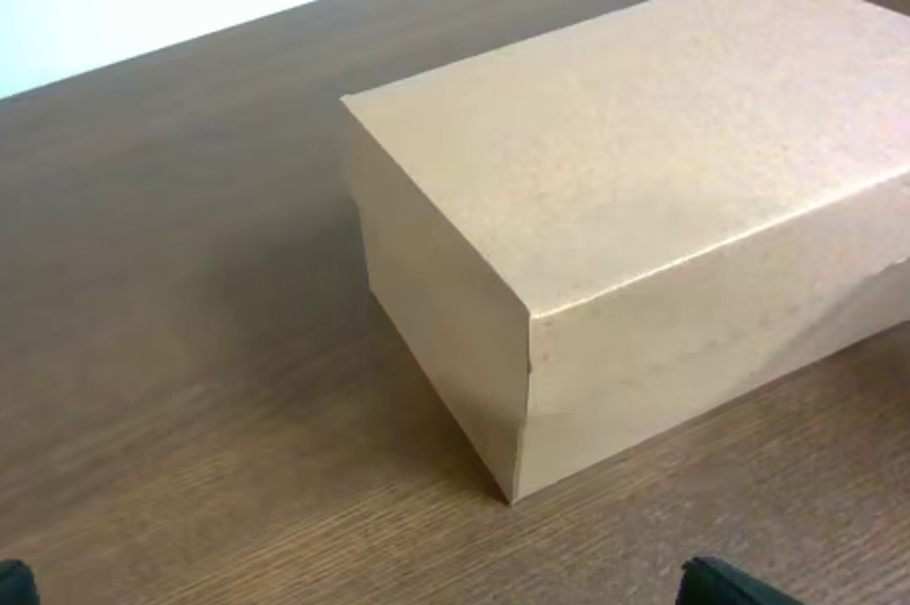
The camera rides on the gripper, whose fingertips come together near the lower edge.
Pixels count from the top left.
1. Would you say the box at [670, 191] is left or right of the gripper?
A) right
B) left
A
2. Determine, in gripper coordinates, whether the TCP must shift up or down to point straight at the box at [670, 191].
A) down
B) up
B
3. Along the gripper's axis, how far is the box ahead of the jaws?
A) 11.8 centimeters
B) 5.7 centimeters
A
